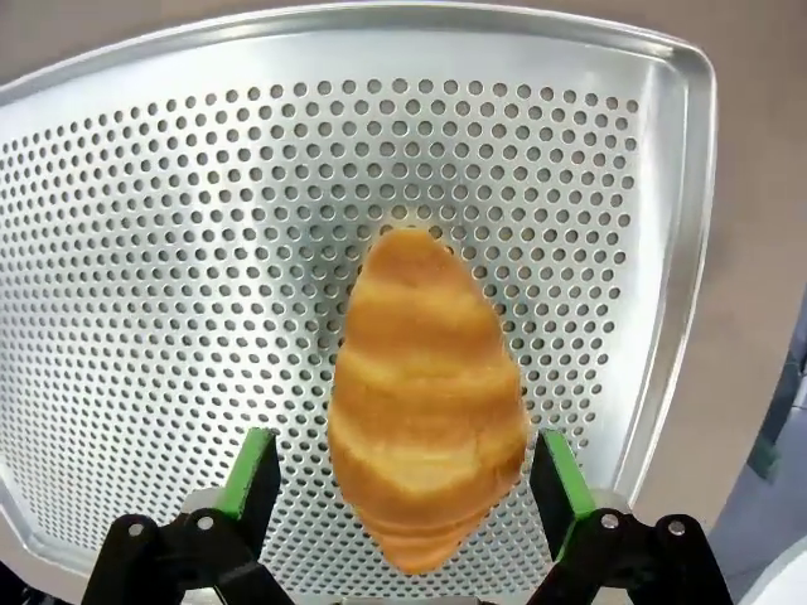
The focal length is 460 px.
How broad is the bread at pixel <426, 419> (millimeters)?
59
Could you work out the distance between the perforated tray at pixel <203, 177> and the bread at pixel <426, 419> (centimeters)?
11.2
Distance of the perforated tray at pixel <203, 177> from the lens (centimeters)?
14.7
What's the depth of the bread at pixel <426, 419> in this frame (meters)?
0.127
